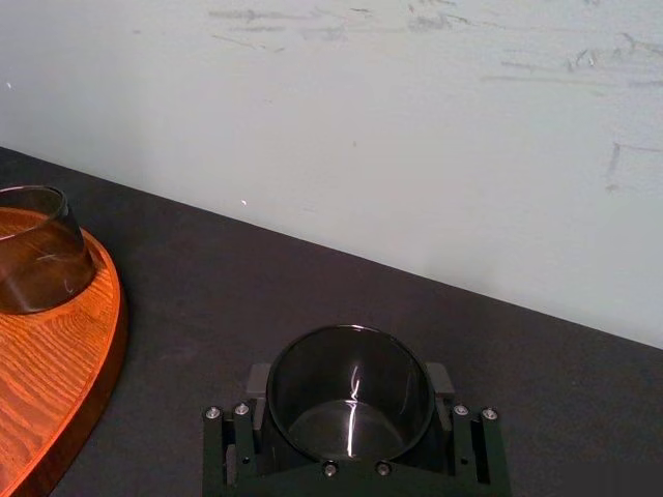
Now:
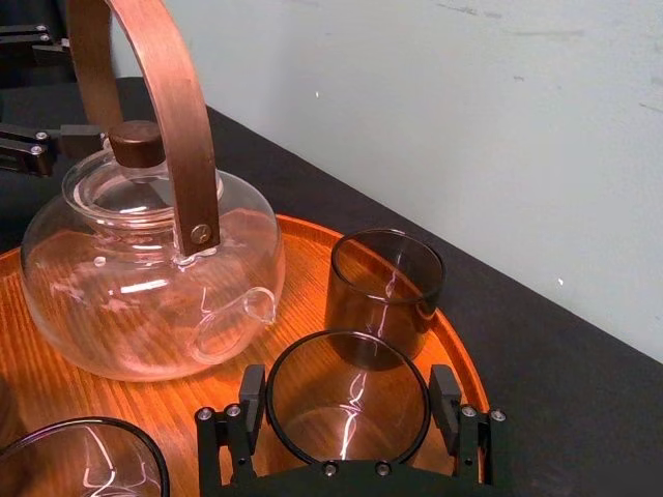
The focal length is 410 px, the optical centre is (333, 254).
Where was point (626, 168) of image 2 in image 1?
[230, 97]
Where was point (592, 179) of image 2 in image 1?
[216, 113]
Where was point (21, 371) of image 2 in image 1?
out of view
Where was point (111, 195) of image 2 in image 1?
out of view
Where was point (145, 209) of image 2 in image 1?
out of view
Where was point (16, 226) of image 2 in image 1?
out of view
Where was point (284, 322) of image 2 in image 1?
out of view
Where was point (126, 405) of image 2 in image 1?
out of view
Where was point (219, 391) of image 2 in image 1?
out of view
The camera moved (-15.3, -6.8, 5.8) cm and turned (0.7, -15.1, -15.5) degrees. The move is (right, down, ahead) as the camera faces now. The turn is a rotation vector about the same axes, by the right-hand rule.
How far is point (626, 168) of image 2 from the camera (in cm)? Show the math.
Same point in image 1: (230, 97)
Lens distortion: small
With the camera's turn undone = (230, 97) rotated by (-0.7, 15.1, 15.5) degrees = (383, 98)
Parallax in x = 383 - 626 = -243 px
Pixels from centre = 383 - 333 = 50 px
Depth = (focal length * move right - pixels from centre * move ahead) / parallax = (410 * (-15.3) - 50 * 5.8) / (-243) = (-6273 - 290) / (-243) = -6563 / (-243) = 27.0 cm
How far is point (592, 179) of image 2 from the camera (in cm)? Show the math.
Same point in image 1: (216, 113)
Lens distortion: small
With the camera's turn undone = (216, 113) rotated by (-0.7, 15.1, 15.5) degrees = (366, 111)
Parallax in x = 366 - 592 = -226 px
Pixels from centre = 366 - 333 = 33 px
Depth = (focal length * move right - pixels from centre * move ahead) / parallax = (410 * (-15.3) - 33 * 5.8) / (-226) = (-6273 - 191.4) / (-226) = -6464.4 / (-226) = 28.6 cm
